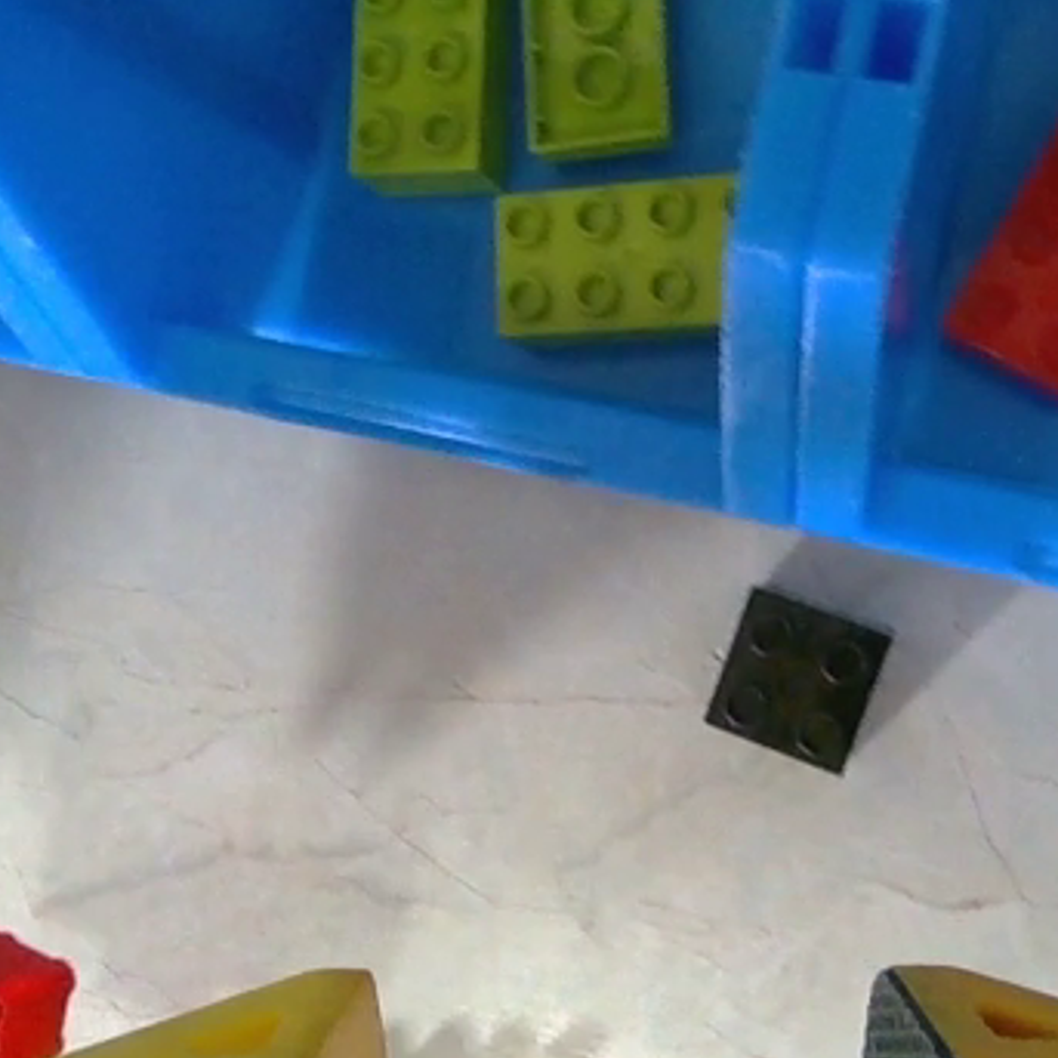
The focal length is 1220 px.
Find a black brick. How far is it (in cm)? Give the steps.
Pixel: (803, 677)
Edge pixels: (772, 748), (823, 609)
Apparent size = sqrt((823 - 772)**2 + (748 - 609)**2) = 148 px
Physical size ~ 3.2 cm
Distance from the camera = focal length * physical size / apparent size = 1220 * 3.2 / 148 = 26.4 cm
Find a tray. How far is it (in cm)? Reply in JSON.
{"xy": [809, 297], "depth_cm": 16.9}
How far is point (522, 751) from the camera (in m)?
0.29
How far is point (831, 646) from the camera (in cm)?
25.2
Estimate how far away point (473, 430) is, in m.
0.24
